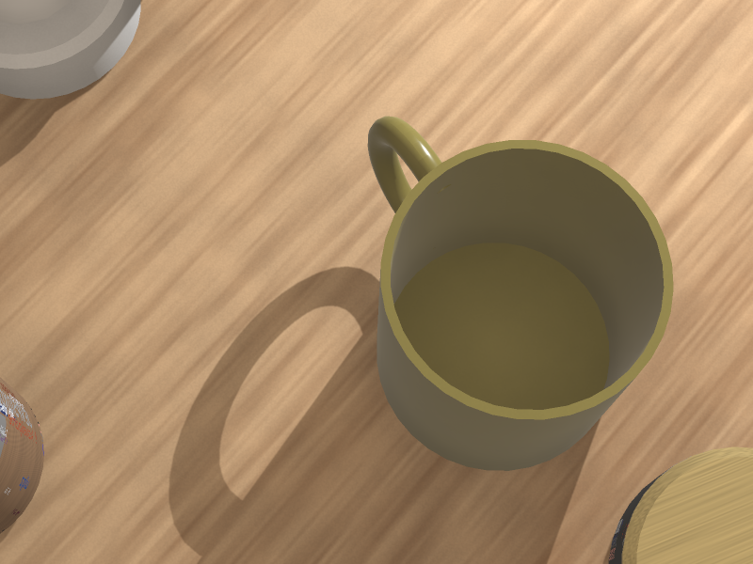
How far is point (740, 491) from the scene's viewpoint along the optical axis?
462mm

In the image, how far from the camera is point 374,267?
520 millimetres

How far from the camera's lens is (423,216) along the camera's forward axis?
1.483 feet

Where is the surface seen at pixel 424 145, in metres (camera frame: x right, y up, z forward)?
(0.016, 0.045, 0.443)

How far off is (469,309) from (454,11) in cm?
12.7

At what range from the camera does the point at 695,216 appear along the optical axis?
0.528 m

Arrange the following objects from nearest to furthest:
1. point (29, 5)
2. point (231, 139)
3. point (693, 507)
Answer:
point (693, 507) < point (29, 5) < point (231, 139)

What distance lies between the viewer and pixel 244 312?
0.514 meters

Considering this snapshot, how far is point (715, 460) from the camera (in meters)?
0.465

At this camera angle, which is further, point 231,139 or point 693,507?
point 231,139

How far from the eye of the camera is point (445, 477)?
49.7 centimetres

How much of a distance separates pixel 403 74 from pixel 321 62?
0.109 feet

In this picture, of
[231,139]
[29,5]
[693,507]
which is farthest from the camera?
[231,139]

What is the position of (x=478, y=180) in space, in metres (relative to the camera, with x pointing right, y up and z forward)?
(0.034, 0.034, 0.451)

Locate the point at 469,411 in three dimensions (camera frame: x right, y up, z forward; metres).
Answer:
(0.028, -0.039, 0.411)

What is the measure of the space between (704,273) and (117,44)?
0.244 m

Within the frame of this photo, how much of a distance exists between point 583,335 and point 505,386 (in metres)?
0.036

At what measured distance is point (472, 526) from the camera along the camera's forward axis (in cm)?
49.2

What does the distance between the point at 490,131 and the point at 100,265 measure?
16.1cm

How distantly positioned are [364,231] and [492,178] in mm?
86

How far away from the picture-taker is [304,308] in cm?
51.5

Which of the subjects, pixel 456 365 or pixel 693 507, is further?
pixel 456 365
